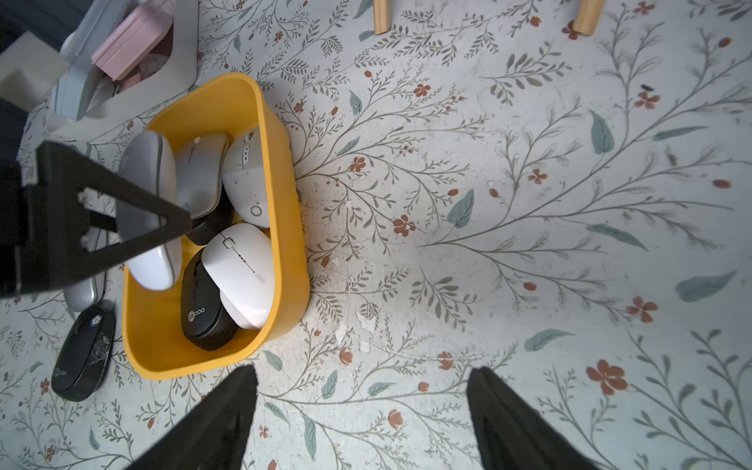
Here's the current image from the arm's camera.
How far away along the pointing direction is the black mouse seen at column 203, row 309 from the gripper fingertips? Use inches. 4.8 in
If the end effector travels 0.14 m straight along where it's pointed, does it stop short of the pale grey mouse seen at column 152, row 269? no
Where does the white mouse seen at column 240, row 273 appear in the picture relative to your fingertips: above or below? above
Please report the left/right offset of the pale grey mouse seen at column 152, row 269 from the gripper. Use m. left 0.154 m
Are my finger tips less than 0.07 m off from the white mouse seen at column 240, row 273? no
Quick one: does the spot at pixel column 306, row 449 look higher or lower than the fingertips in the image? lower
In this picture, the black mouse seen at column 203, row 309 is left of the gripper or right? left
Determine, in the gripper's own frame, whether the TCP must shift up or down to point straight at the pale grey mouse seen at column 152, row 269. down
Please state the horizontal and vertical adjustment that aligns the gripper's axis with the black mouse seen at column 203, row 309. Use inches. left 5.9 in, down 3.2 in
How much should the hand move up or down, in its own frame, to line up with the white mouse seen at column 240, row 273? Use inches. down 1.6 in
